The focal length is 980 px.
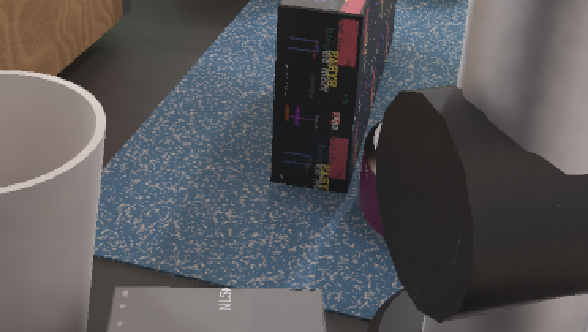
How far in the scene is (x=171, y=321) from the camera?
33.5 cm

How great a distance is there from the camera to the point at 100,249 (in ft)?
1.340

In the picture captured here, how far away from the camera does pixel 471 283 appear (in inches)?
9.90

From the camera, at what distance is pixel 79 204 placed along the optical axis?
1.029 ft

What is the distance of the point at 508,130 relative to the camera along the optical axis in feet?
0.828
